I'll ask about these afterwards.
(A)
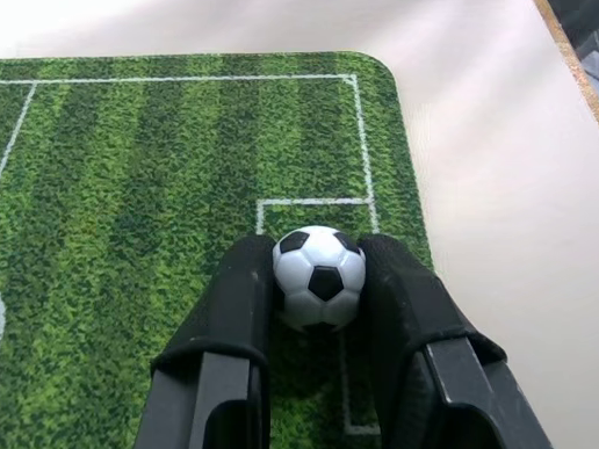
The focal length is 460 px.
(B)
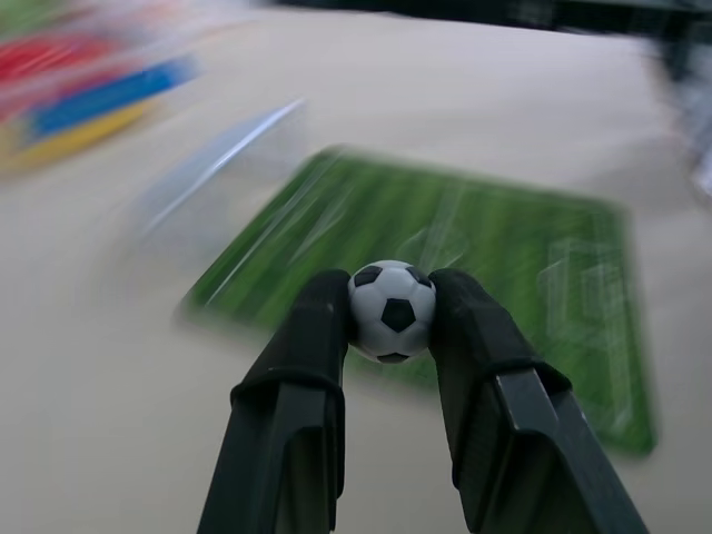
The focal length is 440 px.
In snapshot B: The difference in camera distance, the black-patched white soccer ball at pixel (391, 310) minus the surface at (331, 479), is 2 centimeters.
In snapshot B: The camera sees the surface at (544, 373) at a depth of 7 centimeters.
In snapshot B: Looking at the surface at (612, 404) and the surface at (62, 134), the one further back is the surface at (62, 134).
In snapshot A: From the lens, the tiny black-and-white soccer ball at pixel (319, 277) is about 8 centimeters away.
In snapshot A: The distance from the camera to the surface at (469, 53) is 16 centimeters.
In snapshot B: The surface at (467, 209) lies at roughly 31 centimeters from the camera.
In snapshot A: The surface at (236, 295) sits 7 centimeters from the camera.
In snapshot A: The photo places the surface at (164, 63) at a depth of 16 centimeters.
